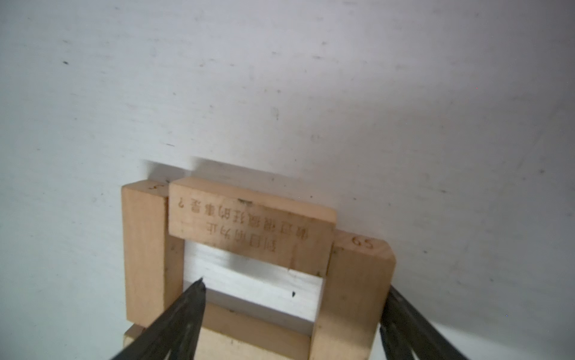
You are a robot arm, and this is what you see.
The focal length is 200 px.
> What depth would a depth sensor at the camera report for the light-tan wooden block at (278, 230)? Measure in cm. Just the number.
7.2
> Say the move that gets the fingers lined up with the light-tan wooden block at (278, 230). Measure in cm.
0.3 left and 4.0 up
